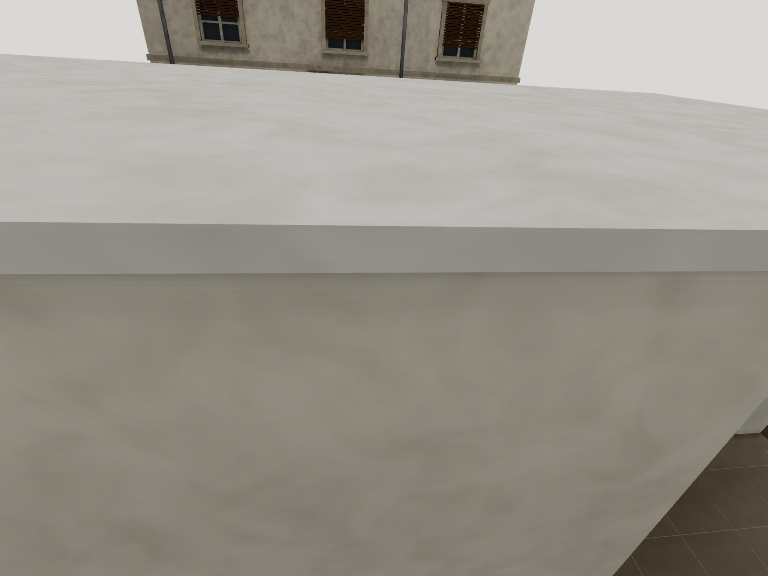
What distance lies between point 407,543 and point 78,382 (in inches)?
50.87

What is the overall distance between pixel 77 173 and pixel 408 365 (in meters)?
0.893

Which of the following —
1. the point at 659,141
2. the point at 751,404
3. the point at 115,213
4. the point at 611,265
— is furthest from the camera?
the point at 659,141

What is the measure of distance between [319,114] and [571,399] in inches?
62.96

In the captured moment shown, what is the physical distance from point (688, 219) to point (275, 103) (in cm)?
194.0

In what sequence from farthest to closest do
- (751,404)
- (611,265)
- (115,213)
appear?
(751,404) → (611,265) → (115,213)

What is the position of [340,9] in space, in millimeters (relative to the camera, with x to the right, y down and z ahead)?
(-995, -6373, 8644)

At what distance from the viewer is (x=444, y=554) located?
159.3cm

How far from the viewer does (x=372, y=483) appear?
49.28 inches

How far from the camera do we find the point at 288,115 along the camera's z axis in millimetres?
1723

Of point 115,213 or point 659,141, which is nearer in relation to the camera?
point 115,213

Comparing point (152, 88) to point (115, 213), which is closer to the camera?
point (115, 213)

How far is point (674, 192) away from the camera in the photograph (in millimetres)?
1008

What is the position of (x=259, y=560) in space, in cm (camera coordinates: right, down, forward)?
(-47.6, 104.3, 144.6)

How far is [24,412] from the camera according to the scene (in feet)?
3.028

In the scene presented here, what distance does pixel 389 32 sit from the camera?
8.989 meters

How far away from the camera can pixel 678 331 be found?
102.4cm

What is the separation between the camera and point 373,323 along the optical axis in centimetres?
89.5

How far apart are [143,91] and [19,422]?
1.943 metres

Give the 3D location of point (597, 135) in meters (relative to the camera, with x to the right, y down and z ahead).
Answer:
(0.993, -0.709, 1.756)

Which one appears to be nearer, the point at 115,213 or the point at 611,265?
the point at 115,213

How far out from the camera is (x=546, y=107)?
2.707m

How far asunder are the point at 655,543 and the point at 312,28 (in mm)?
10605
